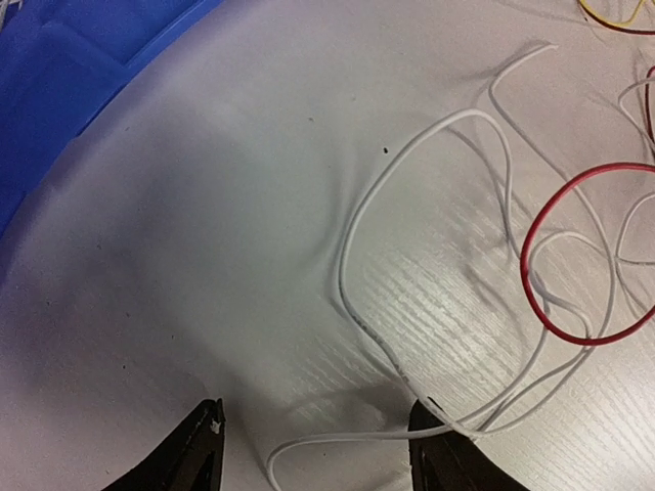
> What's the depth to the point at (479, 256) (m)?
roughly 0.098m
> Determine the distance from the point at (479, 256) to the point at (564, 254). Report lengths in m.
roughly 0.035m
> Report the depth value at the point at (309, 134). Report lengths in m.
roughly 0.099m
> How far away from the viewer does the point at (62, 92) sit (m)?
roughly 0.062m
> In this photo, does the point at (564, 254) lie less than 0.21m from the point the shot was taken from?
yes
